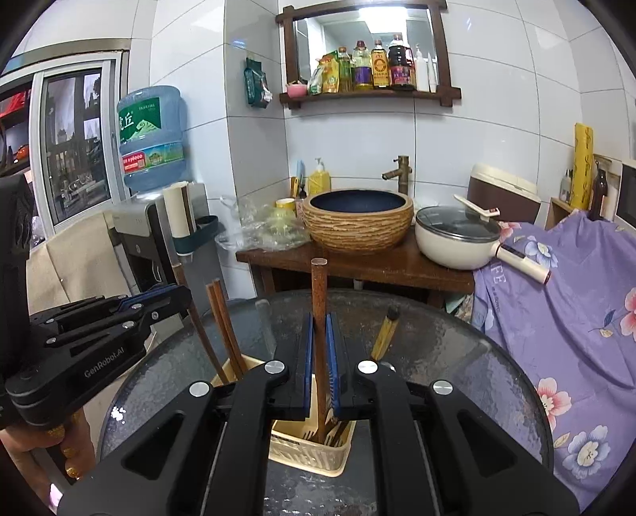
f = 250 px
- the yellow-handled utensil at column 383, row 333 range from camera (metres): 0.140
- range to the spot at pixel column 289, row 327 (metres): 0.506
- the spot at pixel column 367, row 164 vs the spot at pixel column 440, row 217 depth delta (metres): 0.328
- direct distance the yellow-handled utensil at column 383, row 333–the spot at pixel column 285, row 83 (metres): 1.182
- the spot at pixel column 285, row 83/the spot at pixel column 217, row 88 farther from lens: spot at pixel column 285, row 83
